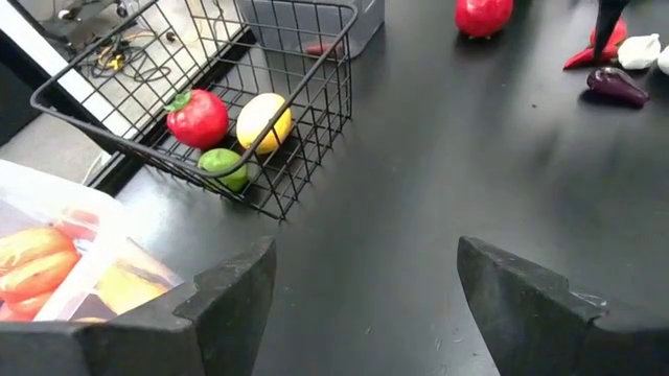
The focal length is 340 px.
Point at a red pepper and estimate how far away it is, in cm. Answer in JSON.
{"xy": [581, 59], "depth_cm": 38.7}
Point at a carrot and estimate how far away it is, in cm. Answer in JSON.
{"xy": [36, 278], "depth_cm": 26.8}
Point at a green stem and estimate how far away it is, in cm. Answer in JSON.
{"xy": [182, 98], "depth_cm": 39.5}
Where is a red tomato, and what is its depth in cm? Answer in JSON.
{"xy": [199, 113], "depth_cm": 38.6}
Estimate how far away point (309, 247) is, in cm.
33.0
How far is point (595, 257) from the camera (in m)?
0.27
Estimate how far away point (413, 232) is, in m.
0.32
